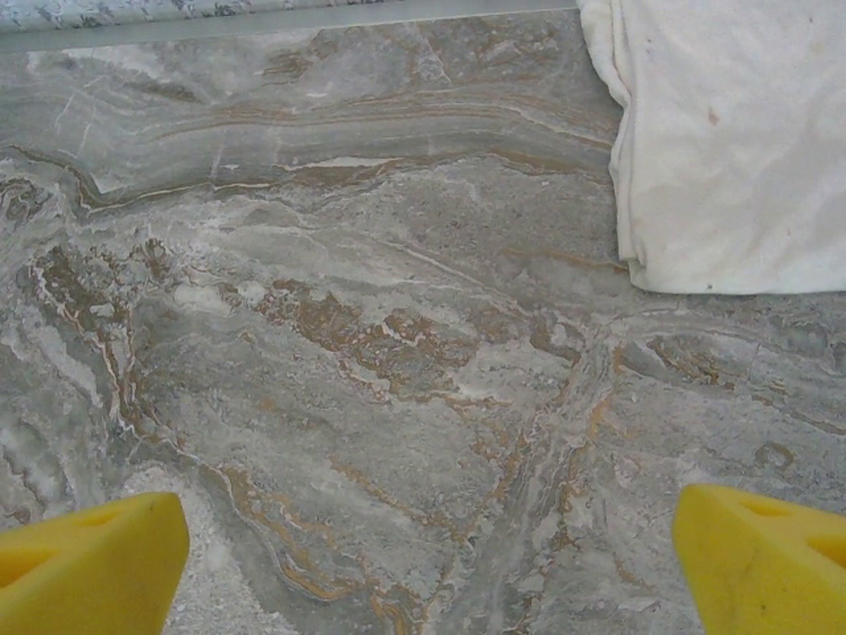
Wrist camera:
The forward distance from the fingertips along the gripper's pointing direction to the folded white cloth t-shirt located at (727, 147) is 19.7 centimeters.
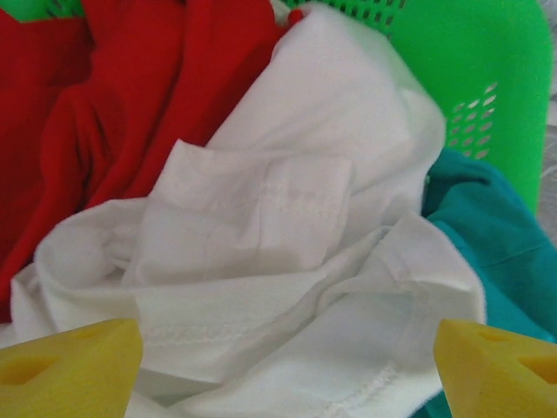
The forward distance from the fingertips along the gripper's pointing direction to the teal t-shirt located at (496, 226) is 5.2 centimeters.
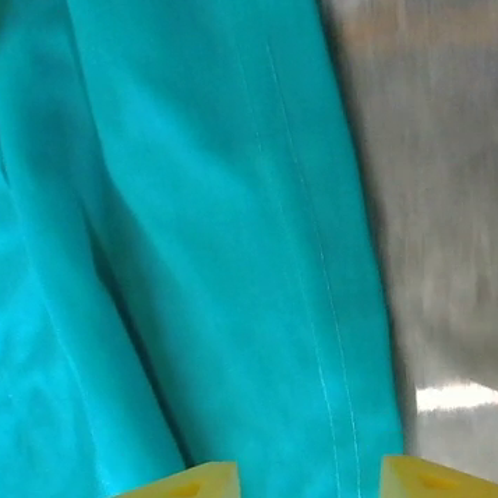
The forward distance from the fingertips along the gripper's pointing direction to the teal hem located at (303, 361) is 3.1 centimeters.
